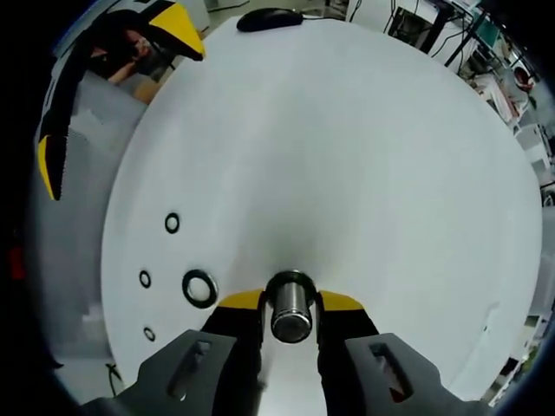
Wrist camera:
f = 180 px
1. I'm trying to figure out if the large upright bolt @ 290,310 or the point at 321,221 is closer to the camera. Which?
the large upright bolt @ 290,310
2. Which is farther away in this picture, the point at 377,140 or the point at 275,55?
the point at 275,55
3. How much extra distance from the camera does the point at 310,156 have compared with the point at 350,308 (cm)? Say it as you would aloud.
seven centimetres
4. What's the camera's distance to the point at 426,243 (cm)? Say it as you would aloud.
thirteen centimetres
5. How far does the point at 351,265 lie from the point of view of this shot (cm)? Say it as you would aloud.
thirteen centimetres
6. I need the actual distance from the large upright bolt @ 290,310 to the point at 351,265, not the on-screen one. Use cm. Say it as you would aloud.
eight centimetres
